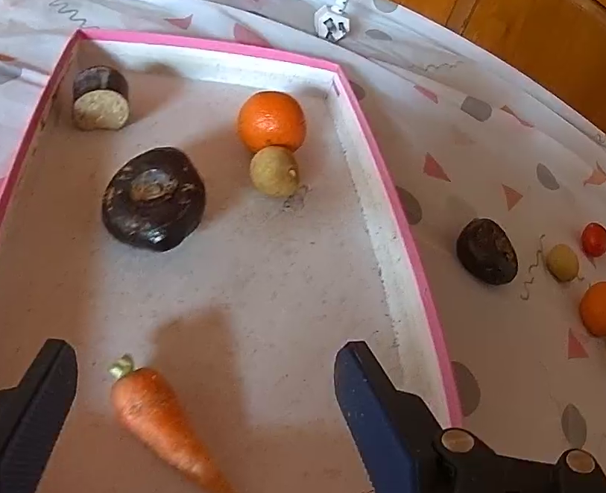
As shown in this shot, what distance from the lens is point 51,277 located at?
17.5 cm

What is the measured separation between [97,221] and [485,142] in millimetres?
338

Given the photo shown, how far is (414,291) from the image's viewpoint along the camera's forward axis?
0.212 metres

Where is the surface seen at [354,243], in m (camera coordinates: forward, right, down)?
(0.248, 0.028, -0.001)

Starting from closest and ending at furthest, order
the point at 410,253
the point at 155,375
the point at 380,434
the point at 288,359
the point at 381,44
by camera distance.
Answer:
the point at 380,434, the point at 155,375, the point at 288,359, the point at 410,253, the point at 381,44

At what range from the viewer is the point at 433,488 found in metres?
0.072

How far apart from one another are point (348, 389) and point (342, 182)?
0.598 feet

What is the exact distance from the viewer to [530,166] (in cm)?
39.9

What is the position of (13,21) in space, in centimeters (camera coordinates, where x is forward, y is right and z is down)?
(28.8, -23.1, -18.8)

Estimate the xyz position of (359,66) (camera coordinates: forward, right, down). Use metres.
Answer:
(0.366, 0.053, -0.150)

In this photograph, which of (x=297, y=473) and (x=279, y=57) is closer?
(x=297, y=473)

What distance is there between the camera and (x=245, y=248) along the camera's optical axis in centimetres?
22.1

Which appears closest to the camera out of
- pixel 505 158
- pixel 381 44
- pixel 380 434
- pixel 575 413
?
pixel 380 434

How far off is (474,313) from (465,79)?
0.298 metres

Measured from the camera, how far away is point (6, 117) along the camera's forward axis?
22.5cm

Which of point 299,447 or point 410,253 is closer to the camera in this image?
point 299,447

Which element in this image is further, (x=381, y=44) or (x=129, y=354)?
(x=381, y=44)

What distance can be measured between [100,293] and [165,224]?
41mm

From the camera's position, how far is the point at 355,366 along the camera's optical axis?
10.7cm

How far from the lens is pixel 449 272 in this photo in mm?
268

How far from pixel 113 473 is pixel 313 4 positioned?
46.9cm

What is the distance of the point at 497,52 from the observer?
0.490 metres

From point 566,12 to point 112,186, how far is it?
53.2cm
